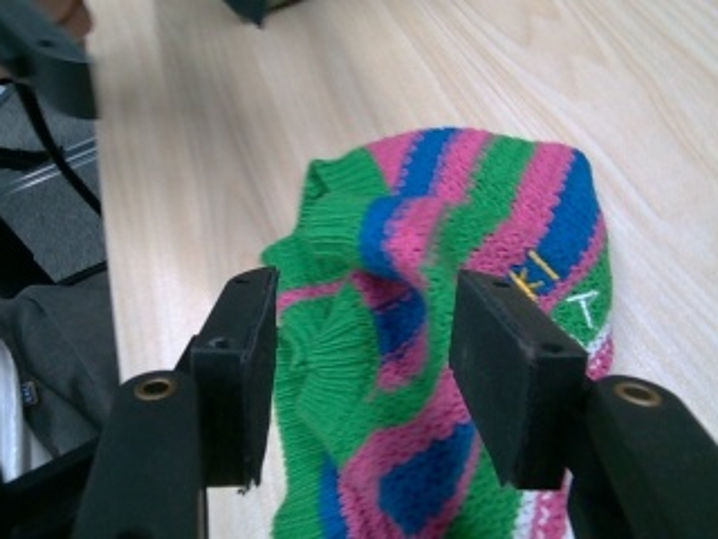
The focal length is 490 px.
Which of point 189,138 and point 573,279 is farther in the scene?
point 189,138

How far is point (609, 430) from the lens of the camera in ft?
0.209

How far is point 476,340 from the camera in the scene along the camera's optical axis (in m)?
0.090

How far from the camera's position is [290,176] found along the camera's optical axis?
24.0cm

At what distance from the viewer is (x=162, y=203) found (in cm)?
24.5

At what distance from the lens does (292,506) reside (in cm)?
15.9

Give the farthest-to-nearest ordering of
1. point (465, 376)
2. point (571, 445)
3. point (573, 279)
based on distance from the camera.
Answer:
point (573, 279) → point (465, 376) → point (571, 445)

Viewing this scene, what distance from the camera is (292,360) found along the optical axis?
171 millimetres

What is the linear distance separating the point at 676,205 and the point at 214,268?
0.194 metres

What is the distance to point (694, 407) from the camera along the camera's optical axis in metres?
0.168

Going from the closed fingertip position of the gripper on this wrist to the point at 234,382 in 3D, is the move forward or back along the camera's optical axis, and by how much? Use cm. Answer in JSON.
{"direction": "back", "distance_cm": 4.4}

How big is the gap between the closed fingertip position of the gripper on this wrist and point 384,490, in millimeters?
67

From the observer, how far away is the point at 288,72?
0.900 feet

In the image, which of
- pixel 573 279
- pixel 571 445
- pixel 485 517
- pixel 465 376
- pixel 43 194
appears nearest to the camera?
pixel 571 445

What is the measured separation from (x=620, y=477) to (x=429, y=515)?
0.312 ft

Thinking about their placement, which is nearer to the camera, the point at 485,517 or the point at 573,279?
the point at 485,517

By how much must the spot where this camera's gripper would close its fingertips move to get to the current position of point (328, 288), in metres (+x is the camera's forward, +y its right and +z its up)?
(0.070, -0.011, -0.001)

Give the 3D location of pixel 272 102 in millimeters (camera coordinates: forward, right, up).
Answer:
(265, -48, 92)

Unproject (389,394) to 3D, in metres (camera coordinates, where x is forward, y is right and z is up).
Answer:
(0.153, 0.009, -0.039)

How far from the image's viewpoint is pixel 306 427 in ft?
0.531

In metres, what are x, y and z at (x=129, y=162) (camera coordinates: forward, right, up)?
(0.262, -0.129, 0.060)

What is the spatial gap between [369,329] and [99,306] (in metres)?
0.249

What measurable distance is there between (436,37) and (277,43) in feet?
0.306

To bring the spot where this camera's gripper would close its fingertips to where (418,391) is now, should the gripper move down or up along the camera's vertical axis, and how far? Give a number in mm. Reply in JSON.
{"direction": "down", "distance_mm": 31}

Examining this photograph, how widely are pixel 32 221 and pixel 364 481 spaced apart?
4.346 feet

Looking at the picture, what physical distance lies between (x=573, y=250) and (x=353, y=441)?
0.319 feet

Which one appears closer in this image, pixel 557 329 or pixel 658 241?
pixel 557 329
